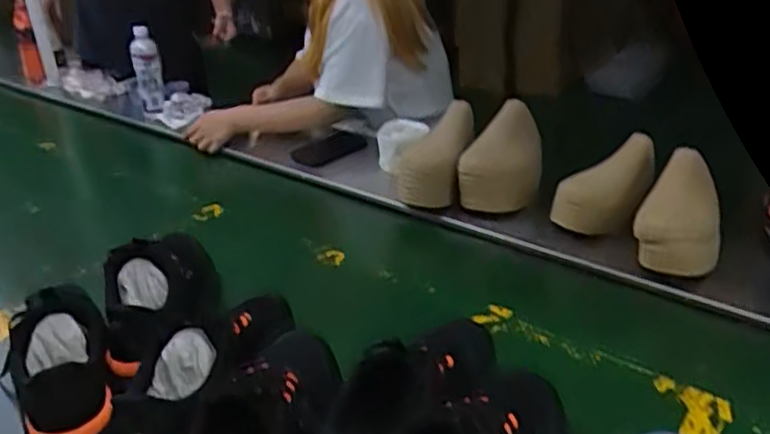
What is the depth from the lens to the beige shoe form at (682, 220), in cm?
100.1
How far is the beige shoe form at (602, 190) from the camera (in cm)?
110.6
